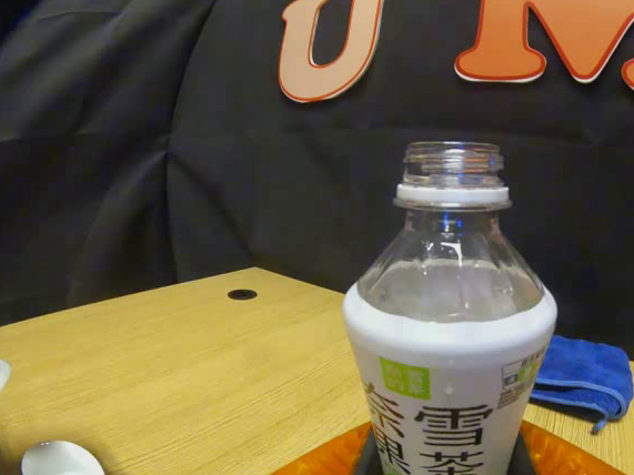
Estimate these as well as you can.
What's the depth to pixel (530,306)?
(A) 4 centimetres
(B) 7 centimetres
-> B
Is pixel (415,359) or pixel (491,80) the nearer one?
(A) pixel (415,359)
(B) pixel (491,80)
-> A
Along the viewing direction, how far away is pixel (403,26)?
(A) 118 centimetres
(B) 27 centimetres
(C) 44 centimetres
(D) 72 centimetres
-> C
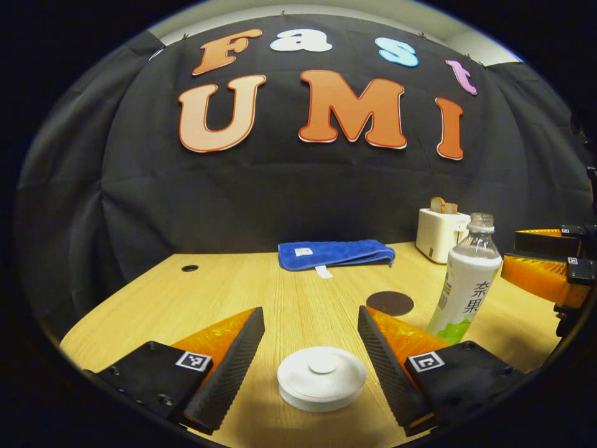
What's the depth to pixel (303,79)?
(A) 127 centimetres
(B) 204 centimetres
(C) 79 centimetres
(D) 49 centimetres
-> D
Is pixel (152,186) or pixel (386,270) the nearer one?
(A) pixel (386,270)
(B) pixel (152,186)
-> A
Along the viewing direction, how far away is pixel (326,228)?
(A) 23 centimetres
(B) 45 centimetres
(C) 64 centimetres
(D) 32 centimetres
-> C
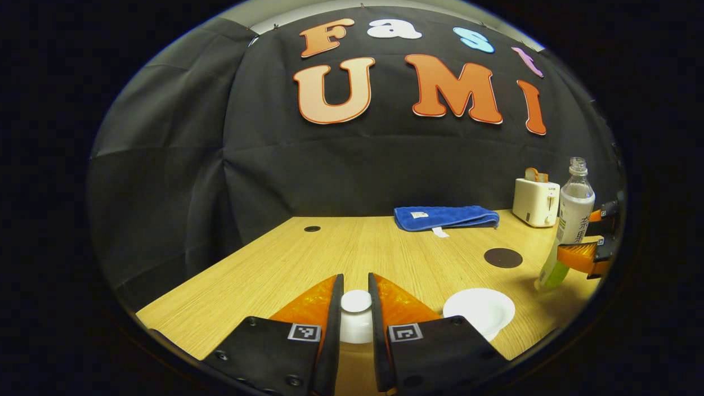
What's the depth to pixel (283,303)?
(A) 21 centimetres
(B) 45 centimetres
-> A
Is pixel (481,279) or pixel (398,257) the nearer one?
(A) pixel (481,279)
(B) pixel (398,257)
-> A
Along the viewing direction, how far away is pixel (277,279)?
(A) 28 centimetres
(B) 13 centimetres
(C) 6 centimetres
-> A
